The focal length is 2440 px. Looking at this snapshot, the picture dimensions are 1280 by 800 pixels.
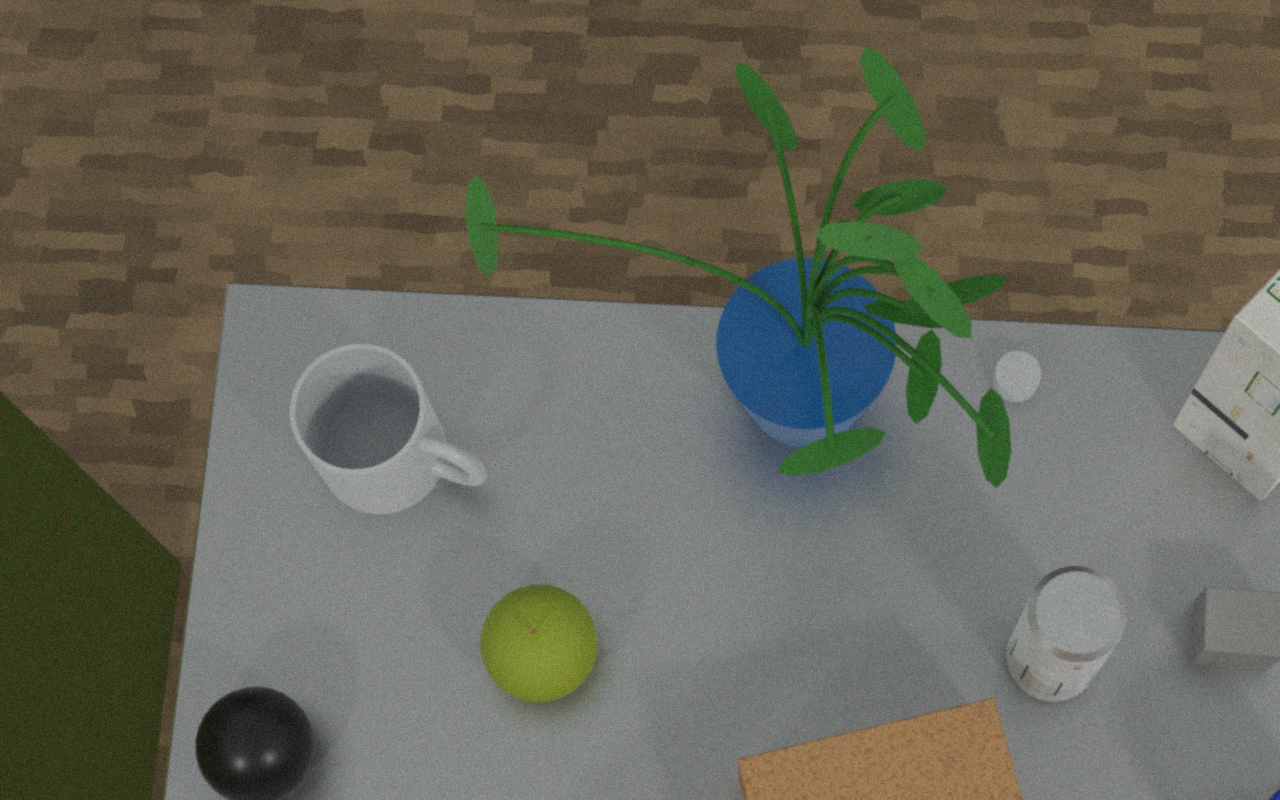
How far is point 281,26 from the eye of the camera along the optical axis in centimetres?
258.9

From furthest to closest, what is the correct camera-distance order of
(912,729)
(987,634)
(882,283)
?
(882,283)
(987,634)
(912,729)

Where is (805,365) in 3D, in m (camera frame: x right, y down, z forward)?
(0.095, -0.020, 1.402)

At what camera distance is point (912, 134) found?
1.145 m

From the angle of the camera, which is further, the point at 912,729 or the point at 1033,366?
the point at 1033,366

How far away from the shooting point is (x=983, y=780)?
1.343 metres

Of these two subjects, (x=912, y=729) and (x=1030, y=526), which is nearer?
(x=912, y=729)

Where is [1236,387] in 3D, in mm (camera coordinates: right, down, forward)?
(330, -7, 1350)

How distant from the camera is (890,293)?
246.8cm

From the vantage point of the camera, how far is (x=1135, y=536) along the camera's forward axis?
145.8cm

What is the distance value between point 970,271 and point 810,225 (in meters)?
0.169

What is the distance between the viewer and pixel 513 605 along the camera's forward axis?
140.7 cm

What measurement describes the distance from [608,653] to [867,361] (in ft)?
0.772

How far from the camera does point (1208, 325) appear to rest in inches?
96.07

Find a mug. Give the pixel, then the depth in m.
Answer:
(370, 426), 1.499 m

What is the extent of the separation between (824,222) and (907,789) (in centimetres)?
32.9

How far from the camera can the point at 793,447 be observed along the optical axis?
4.872 ft

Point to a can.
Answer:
(1066, 633)

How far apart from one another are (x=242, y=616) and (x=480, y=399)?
7.70 inches
